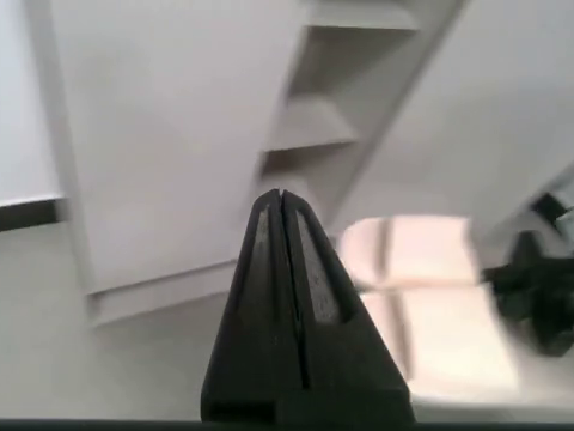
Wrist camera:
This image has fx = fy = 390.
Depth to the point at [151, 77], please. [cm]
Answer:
32.0 cm
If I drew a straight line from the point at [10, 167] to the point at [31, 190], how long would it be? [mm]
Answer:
57 mm
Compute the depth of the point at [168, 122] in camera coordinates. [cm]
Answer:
36.0 cm
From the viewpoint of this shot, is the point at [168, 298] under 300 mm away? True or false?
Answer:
false
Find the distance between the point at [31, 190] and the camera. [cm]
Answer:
59.5 cm
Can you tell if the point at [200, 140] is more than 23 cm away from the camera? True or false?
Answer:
true
